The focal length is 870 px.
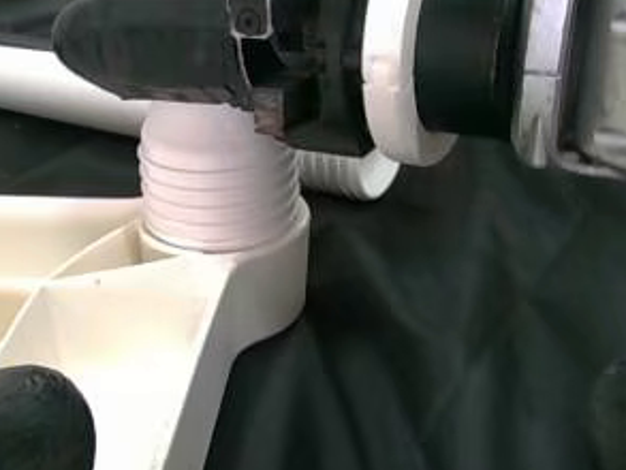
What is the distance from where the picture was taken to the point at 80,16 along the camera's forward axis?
226mm

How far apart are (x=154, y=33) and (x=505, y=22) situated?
3.22 inches

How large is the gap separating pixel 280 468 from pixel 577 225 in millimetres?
175

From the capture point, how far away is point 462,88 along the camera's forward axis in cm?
19.0

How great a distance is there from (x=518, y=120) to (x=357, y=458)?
9.4 cm

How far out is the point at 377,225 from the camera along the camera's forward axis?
34.0 cm

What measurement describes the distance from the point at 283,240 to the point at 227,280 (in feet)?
0.09

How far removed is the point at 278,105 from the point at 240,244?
5.9 centimetres

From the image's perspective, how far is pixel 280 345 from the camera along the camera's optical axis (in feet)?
0.88

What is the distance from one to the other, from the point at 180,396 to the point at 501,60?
0.328 feet

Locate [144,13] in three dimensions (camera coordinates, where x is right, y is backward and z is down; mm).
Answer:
(-40, -214, -52)

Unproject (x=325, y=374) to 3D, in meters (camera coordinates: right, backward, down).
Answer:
(0.004, -0.253, 0.041)

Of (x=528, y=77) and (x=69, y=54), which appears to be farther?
(x=69, y=54)

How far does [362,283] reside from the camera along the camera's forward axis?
0.984ft

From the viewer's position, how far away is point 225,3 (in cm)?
20.1

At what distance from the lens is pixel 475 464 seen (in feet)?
0.73

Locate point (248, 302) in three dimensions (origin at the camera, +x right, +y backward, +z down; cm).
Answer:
(-1.9, -26.0, 2.1)

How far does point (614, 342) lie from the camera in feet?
0.90

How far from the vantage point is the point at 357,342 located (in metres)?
0.27
